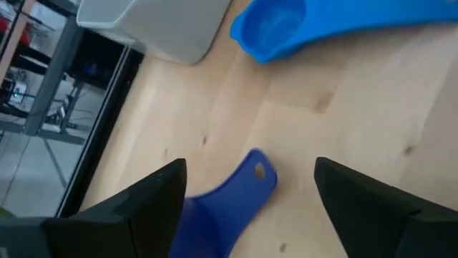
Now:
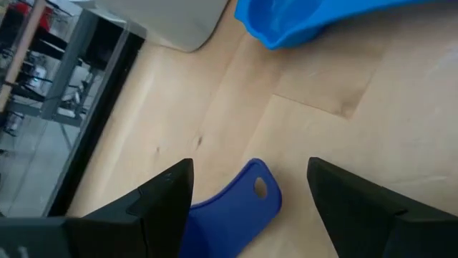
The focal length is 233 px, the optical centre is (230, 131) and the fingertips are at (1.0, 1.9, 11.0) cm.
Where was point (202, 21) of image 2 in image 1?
[201, 39]
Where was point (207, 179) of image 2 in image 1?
[213, 171]
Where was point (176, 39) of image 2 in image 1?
[176, 54]
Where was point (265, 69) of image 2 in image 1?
[257, 79]
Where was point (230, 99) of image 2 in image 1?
[228, 104]
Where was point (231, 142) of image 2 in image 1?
[232, 139]
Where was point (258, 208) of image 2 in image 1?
[257, 188]
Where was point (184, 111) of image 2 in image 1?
[188, 116]
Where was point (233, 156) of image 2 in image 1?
[235, 150]
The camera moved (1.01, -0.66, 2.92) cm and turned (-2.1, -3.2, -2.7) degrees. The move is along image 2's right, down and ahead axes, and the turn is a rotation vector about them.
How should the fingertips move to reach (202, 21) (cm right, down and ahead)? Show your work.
Match in image 1: (201, 39)
Lens distortion: small
With the camera's turn undone = (201, 39) rotated by (2.1, 3.2, 2.7) degrees = (218, 28)
Shift in x = 218 - 202 = 16 px
Pixels from centre = 218 - 230 = -12 px
Depth = (focal length * move right - pixels from centre * move ahead) / shift = (233 * 1.01 - (-12) * 2.92) / 16 = (235.33 - (-35.04)) / 16 = 270.37 / 16 = 16.9 cm
Right of the camera = (x - centre x) * depth / focal length = (202 - 230) * 16.9 / 233 = -2.0 cm
Down from the camera = (y - centre y) * depth / focal length = (21 - 131) * 16.9 / 233 = -8.0 cm
Offset = (right, down, depth) - fingertips = (-2.0, -8.0, 16.9) - (1.0, 1.9, 11.0) = (-3.0, -9.9, 5.9) cm
Would closing now pinch that exact spot? no
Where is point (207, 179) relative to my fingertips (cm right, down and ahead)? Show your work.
Match in image 1: (213, 171)
Lens distortion: small
With the camera's turn undone = (213, 171) rotated by (2.1, 3.2, 2.7) degrees = (224, 162)
Shift in x = 224 - 207 = 17 px
Pixels from centre = 224 - 230 = -6 px
Depth = (focal length * move right - pixels from centre * move ahead) / shift = (233 * 1.01 - (-6) * 2.92) / 17 = (235.33 - (-17.52)) / 17 = 252.85 / 17 = 14.9 cm
Right of the camera = (x - centre x) * depth / focal length = (207 - 230) * 14.9 / 233 = -1.5 cm
Down from the camera = (y - centre y) * depth / focal length = (179 - 131) * 14.9 / 233 = 3.1 cm
Offset = (right, down, depth) - fingertips = (-1.5, 3.1, 14.9) - (1.0, 1.9, 11.0) = (-2.5, 1.2, 3.9) cm
Would closing now pinch that exact spot? no
